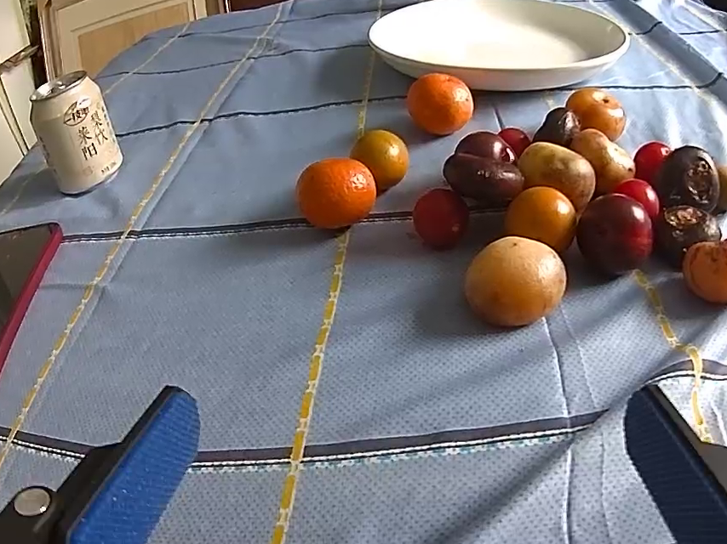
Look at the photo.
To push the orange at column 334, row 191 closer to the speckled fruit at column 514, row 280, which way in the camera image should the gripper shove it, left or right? right
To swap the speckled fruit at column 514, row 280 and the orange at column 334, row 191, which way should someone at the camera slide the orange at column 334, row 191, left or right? right
